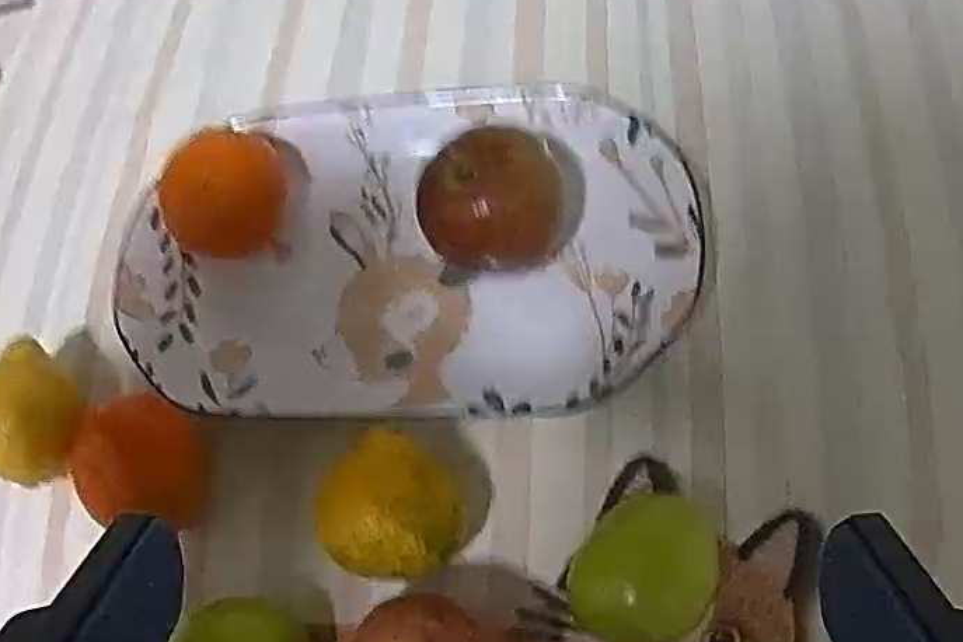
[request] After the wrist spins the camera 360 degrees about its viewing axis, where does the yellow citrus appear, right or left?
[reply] left
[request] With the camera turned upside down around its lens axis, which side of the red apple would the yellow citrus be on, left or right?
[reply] right
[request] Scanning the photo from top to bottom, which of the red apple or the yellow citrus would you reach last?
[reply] the yellow citrus
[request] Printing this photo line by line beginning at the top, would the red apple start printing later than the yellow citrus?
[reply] no
